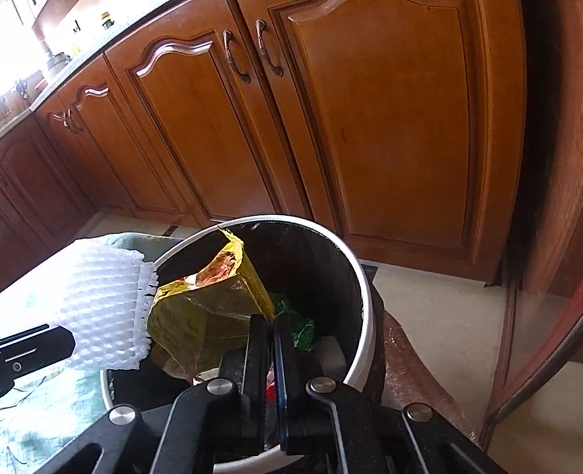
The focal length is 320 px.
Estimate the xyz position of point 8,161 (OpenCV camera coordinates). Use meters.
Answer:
(-1.357, -0.380, 1.024)

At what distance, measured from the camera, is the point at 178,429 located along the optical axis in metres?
0.06

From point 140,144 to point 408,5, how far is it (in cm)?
84.2

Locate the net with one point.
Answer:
(100, 306)

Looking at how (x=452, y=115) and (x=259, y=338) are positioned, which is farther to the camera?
(x=452, y=115)

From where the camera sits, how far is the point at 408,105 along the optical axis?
0.46 m

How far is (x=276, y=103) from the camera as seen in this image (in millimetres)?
576

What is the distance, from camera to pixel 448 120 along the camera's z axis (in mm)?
447

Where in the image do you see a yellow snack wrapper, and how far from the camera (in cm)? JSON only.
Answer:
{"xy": [202, 306], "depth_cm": 12.4}

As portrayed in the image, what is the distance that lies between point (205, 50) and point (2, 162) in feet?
4.26

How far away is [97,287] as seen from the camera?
15.4 cm

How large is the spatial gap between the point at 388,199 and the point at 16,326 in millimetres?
696

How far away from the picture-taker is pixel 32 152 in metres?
1.13

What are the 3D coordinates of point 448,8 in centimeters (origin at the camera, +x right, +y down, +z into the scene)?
(22.8, -31.7, 31.2)

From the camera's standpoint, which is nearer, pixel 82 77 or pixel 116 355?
pixel 116 355

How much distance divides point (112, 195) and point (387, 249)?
1185 millimetres

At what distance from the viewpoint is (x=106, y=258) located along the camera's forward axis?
0.549 ft

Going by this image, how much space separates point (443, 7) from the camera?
314 mm
